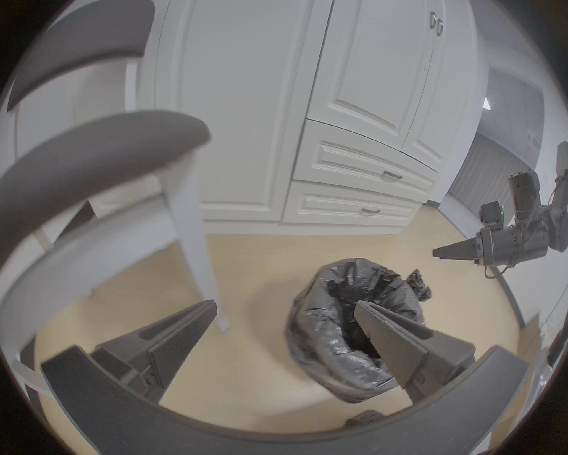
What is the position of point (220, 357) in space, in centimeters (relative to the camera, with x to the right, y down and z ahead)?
(-15.1, 31.1, 28.4)

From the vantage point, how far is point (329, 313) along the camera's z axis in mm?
189

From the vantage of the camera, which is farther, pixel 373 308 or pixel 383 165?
pixel 383 165

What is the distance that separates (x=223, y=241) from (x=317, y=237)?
403 mm

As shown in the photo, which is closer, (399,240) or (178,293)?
(178,293)

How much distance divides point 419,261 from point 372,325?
97.9 centimetres

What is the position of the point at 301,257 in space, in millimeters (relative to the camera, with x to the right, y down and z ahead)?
(72, 113, 583)

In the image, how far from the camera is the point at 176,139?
62 millimetres

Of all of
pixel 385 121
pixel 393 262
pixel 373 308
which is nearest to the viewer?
pixel 373 308

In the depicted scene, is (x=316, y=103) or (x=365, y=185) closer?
(x=316, y=103)

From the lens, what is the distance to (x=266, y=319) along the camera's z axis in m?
0.386

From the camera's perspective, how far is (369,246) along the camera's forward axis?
0.706 m

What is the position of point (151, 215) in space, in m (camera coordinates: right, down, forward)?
(-0.093, -0.009, 0.088)

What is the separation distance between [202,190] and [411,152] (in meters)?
0.786

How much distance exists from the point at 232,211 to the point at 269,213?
0.432 ft

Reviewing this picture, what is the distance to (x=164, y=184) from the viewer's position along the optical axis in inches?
3.50

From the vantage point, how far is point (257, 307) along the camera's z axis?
40.8 centimetres

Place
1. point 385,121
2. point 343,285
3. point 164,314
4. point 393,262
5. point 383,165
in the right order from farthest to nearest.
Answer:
point 393,262, point 383,165, point 385,121, point 164,314, point 343,285

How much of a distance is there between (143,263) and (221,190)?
1.248 feet

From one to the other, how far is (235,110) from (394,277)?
0.524m

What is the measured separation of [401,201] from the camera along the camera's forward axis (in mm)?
626

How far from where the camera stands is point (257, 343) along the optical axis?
331mm

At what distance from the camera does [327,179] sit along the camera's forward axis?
486 millimetres
